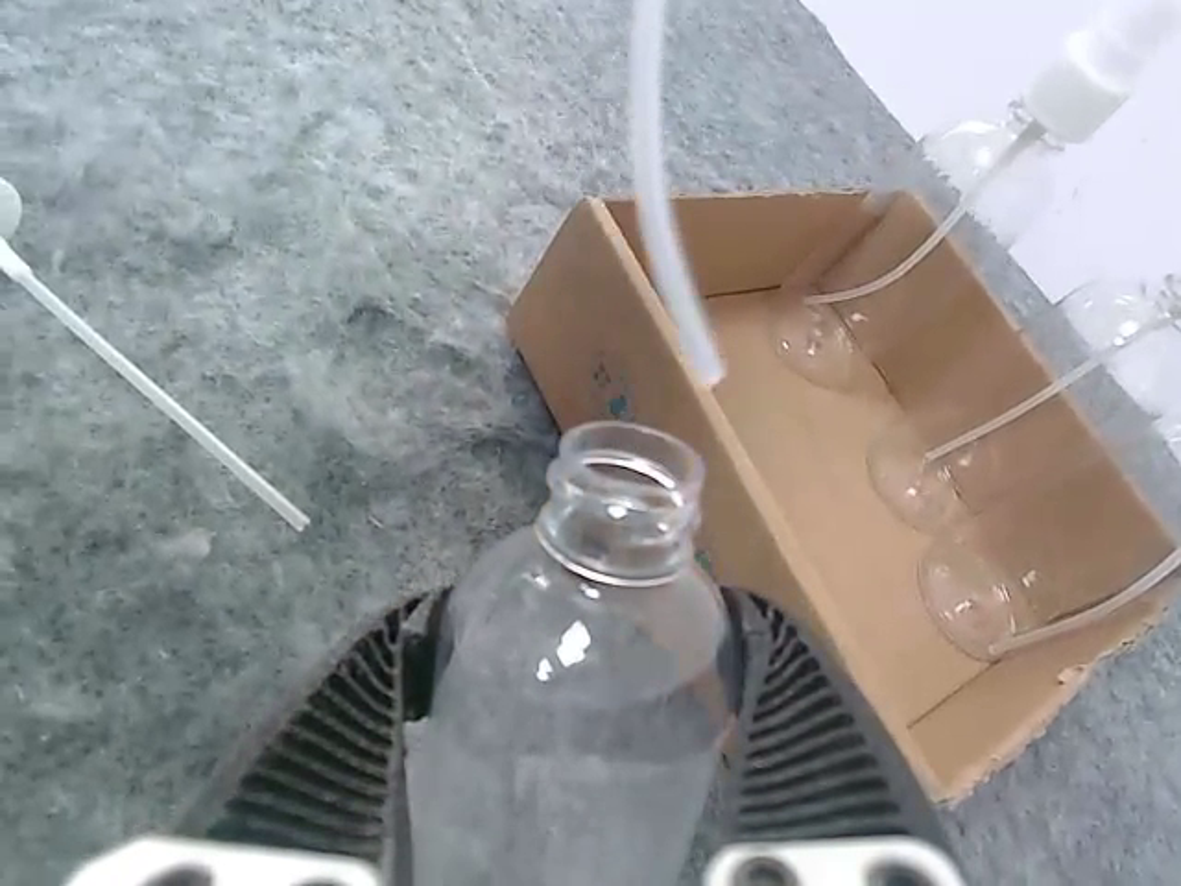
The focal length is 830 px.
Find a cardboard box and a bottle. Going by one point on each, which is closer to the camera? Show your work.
Cardboard box: at (604, 373), depth: about 21.2 cm
Bottle: at (576, 728), depth: about 9.7 cm
Comparison: 9.7 < 21.2
Answer: bottle
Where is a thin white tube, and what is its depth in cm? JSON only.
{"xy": [657, 222], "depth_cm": 22.7}
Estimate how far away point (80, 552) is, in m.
0.167
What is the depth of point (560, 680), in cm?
9.6
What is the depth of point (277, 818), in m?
0.078
